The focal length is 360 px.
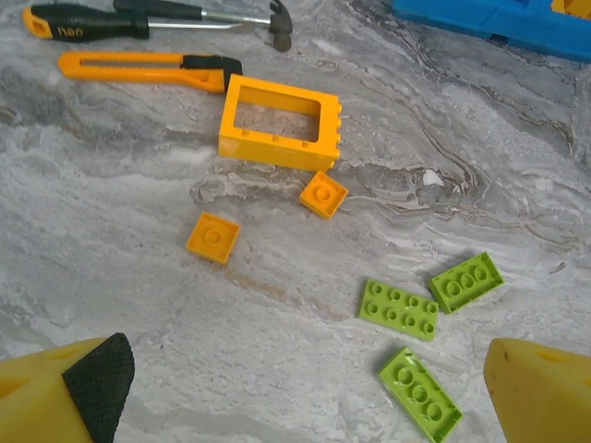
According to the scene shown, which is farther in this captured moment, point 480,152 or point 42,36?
point 480,152

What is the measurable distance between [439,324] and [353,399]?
9.6 centimetres

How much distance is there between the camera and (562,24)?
403 mm

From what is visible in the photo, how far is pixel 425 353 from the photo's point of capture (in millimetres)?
290

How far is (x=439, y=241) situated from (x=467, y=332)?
82mm

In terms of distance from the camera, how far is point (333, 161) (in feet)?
1.06

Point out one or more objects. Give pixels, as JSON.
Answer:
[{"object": "black-handled hammer", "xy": [174, 10]}]

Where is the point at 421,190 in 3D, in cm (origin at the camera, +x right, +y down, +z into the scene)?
(11.6, -3.0, 34.6)

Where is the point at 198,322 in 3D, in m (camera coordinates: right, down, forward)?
(-0.074, 0.073, 0.263)

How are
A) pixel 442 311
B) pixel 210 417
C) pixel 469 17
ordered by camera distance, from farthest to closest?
pixel 469 17
pixel 442 311
pixel 210 417

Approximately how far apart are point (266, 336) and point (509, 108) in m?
0.37

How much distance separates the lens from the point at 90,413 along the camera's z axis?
0.08 metres

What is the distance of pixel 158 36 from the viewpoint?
1.138ft

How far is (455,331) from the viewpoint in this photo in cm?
30.2

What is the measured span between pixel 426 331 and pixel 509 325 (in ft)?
0.30

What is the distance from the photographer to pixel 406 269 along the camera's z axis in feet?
1.02

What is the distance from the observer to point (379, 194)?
0.33 metres

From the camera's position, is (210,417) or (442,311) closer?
(210,417)
